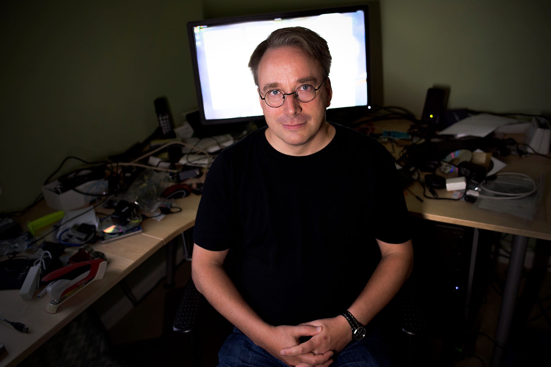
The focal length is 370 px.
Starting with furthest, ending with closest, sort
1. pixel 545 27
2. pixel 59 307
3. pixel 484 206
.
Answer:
pixel 545 27 > pixel 484 206 > pixel 59 307

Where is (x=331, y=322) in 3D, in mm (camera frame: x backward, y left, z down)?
(-1050, -157, 390)

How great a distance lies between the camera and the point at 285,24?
1.64m

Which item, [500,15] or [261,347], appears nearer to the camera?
[261,347]

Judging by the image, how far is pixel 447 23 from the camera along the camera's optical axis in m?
1.73

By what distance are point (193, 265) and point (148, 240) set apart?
8.6 inches

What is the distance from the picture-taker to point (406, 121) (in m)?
1.95

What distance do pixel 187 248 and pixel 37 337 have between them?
1036 mm

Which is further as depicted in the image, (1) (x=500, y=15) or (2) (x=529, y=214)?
(1) (x=500, y=15)

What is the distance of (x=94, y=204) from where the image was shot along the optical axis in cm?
150

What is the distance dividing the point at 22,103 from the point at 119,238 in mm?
662

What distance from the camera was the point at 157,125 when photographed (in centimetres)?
205

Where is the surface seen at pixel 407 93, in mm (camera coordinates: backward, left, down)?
(-1948, -690, -469)

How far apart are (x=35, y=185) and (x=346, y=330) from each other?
133cm

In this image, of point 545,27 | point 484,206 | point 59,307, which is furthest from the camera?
point 545,27

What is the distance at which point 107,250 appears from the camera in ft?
4.05

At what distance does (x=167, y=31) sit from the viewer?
2014mm

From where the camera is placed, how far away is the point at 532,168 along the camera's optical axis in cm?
145

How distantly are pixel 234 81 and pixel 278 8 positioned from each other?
562mm

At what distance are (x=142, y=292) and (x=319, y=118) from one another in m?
1.59

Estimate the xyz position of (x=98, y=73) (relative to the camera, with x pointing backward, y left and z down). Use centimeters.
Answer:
(-167, 79, -49)

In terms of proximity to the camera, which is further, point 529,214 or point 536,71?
point 536,71

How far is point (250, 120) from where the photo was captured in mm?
1749
